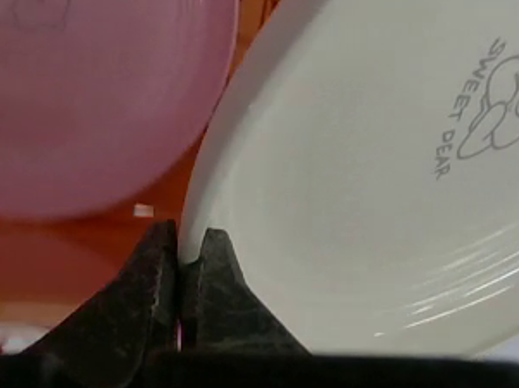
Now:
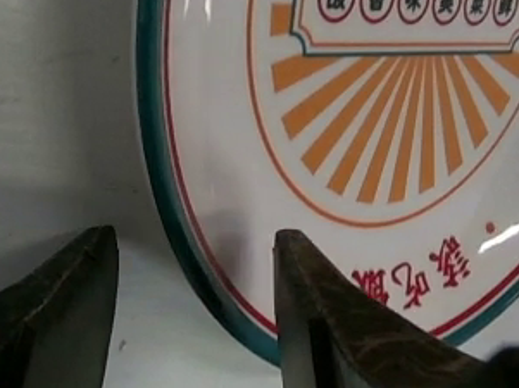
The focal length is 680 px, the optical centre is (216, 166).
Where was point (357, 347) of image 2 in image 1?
on the gripper
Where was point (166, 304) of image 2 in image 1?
out of view
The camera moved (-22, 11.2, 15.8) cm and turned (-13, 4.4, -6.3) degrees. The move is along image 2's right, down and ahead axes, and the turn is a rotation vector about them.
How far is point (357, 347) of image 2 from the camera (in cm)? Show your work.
Same point in image 1: it moves with the camera, so can't triangulate
Depth by eye: about 8.2 cm
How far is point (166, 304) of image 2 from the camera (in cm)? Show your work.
Same point in image 1: out of view, so can't triangulate
Depth by eye: about 16.8 cm
